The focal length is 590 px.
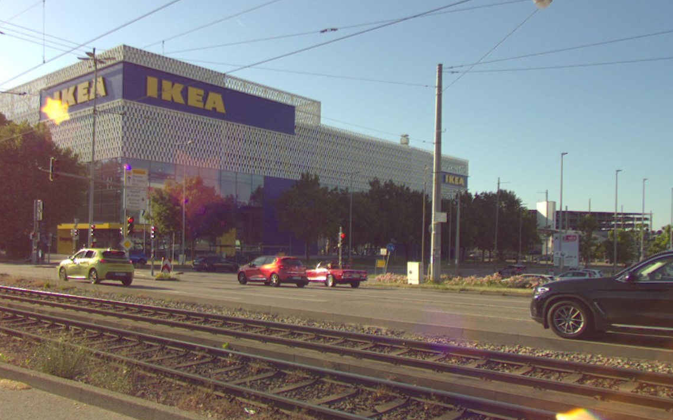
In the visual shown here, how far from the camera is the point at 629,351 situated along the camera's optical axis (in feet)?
32.0

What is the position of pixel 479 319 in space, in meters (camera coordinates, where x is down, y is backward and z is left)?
(2.32, -13.39, -3.01)

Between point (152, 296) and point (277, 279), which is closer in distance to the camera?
point (152, 296)

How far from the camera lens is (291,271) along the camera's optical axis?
26846mm

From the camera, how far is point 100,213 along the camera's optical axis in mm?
38469

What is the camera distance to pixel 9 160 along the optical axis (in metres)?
66.5

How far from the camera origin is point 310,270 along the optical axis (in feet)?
103

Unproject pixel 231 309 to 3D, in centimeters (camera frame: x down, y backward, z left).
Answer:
(247, -1485, 270)

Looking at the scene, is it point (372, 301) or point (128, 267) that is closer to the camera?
point (372, 301)

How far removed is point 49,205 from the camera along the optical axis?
6804 centimetres

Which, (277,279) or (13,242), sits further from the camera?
(13,242)

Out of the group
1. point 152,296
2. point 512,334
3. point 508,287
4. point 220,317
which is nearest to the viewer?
point 512,334

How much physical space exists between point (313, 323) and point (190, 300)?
5159mm

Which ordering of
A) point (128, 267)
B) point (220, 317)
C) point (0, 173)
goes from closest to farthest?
1. point (220, 317)
2. point (128, 267)
3. point (0, 173)

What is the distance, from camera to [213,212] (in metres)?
76.1

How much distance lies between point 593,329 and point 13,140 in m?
72.5

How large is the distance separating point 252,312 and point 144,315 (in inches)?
108

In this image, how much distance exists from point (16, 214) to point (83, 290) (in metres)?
54.1

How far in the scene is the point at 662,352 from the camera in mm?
9511

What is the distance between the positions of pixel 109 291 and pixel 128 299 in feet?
8.72

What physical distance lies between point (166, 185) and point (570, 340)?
71833 millimetres

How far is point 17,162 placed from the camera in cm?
6782

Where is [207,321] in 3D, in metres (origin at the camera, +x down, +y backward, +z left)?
(2.40, -12.81, 2.87)
